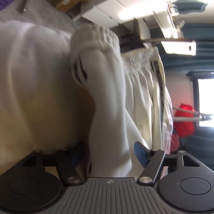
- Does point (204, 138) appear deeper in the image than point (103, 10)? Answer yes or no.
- yes
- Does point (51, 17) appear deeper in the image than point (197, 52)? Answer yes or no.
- no
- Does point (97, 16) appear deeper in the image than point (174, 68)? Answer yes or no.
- no
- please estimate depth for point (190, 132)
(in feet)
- I'd estimate 4.0 ft.
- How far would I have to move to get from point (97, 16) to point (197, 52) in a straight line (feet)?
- Roughly 4.7 ft.
